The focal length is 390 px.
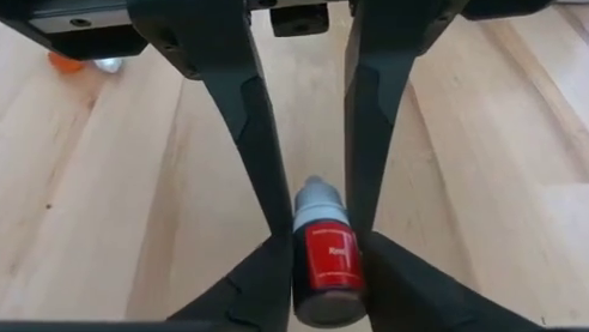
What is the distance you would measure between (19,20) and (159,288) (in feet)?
0.332

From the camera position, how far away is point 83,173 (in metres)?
0.187

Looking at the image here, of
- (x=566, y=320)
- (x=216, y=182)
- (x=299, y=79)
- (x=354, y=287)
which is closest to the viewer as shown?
(x=354, y=287)

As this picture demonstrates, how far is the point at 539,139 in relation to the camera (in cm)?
21.0

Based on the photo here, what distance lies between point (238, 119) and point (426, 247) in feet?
0.340

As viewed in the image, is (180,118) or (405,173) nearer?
(405,173)

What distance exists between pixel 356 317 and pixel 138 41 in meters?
0.129

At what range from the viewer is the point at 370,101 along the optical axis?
0.355 ft

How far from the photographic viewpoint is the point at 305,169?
193mm

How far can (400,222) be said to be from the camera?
0.174m

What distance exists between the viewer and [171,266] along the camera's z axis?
0.515 feet

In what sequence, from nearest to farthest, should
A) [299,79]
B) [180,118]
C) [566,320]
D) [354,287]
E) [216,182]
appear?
[354,287], [566,320], [216,182], [180,118], [299,79]

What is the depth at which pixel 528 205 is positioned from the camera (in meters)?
0.181

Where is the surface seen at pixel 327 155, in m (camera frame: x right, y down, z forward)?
(0.017, -0.005, 0.199)

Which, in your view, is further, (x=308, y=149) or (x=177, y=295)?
(x=308, y=149)

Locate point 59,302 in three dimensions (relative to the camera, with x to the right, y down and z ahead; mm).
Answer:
(-90, 52, 146)

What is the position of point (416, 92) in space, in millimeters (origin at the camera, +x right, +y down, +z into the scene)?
(73, -43, 233)

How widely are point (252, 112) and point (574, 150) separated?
188mm

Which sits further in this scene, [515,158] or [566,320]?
[515,158]

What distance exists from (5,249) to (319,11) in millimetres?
161

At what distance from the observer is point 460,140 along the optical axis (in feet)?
0.682

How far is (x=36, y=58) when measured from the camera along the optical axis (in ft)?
0.811

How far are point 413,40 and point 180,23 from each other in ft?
0.203
